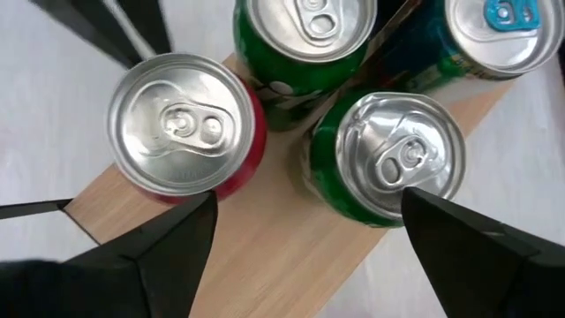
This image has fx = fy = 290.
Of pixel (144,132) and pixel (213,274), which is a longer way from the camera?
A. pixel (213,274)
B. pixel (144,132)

A. pixel (213,274)

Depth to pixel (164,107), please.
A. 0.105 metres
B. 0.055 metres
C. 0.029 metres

A. 0.105 metres

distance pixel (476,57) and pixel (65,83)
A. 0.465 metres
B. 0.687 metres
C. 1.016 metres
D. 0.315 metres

D. 0.315 metres

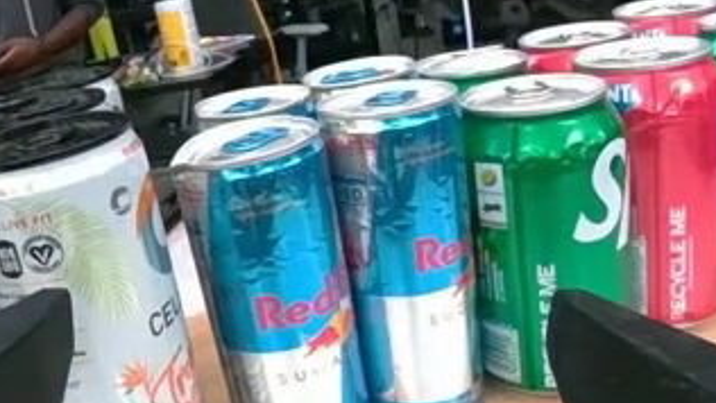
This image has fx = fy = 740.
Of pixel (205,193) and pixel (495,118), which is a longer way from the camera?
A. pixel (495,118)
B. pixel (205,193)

A. pixel (495,118)

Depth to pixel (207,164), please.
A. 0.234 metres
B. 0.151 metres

A. 0.234 metres

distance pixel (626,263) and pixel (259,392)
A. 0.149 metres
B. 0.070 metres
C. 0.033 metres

A. 0.149 metres

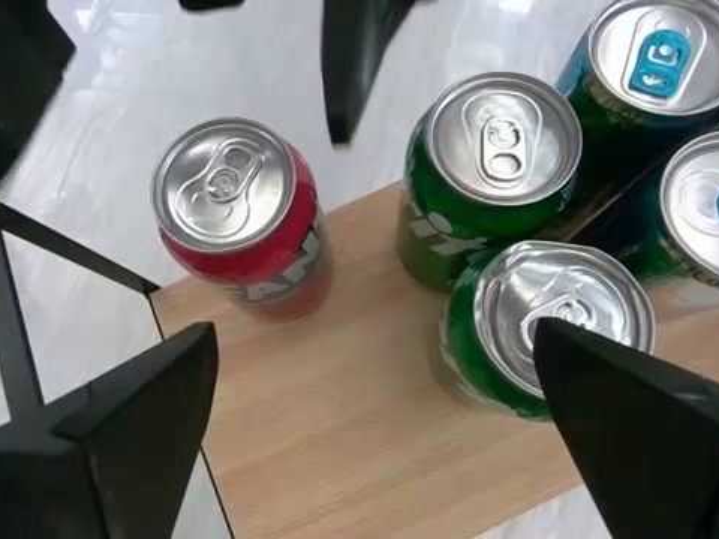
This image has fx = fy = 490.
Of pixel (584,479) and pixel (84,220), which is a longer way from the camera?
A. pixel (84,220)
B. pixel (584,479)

A. pixel (84,220)

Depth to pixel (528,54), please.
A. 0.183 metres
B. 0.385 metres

B. 0.385 metres

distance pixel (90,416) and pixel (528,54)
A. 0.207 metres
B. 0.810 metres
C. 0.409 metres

C. 0.409 metres

